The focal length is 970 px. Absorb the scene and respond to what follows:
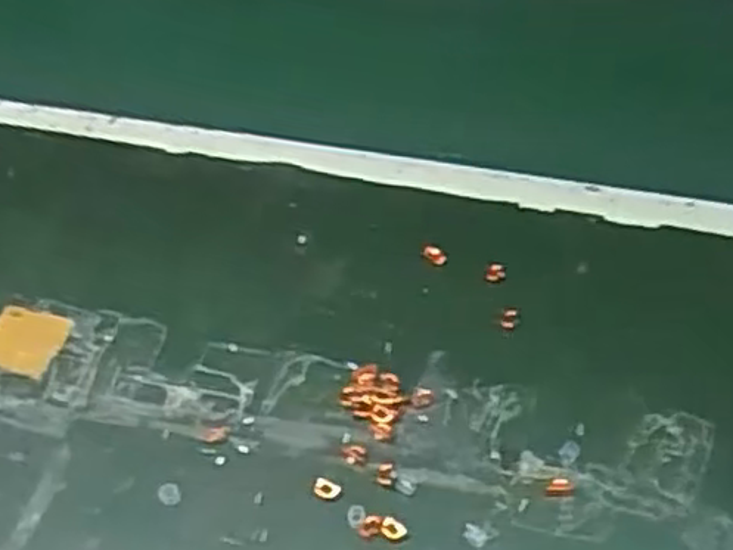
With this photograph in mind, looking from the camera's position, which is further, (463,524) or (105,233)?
(105,233)

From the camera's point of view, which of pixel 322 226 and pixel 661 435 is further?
pixel 322 226

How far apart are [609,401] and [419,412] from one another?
101 mm

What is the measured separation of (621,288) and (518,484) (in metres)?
0.15

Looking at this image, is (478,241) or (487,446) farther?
(478,241)

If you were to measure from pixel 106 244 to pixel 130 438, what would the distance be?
0.503 feet

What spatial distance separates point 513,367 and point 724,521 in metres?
0.14

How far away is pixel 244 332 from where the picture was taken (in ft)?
1.82

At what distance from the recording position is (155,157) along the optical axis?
2.223ft

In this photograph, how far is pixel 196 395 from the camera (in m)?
0.53

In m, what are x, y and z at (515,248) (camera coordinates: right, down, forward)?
(0.091, -0.015, 0.589)

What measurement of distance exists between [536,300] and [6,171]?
35.8 centimetres

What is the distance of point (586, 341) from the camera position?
1.746 ft

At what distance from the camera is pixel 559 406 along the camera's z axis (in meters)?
0.50

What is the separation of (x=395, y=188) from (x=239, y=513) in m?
0.25

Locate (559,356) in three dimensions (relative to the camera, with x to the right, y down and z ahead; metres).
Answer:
(0.107, 0.045, 0.527)

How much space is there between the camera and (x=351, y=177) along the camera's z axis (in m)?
0.65

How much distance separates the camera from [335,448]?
49.7 cm

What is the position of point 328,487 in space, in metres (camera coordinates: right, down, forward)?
(-0.019, 0.107, 0.479)

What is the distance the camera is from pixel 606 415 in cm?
49.1

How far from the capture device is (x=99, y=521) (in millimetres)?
481
